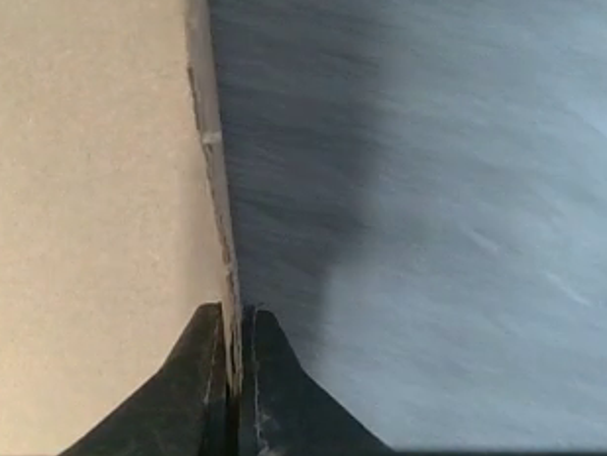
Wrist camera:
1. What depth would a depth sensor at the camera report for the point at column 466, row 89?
0.141 m
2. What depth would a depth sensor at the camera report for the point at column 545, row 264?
0.156 m
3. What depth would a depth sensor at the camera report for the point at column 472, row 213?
0.152 m
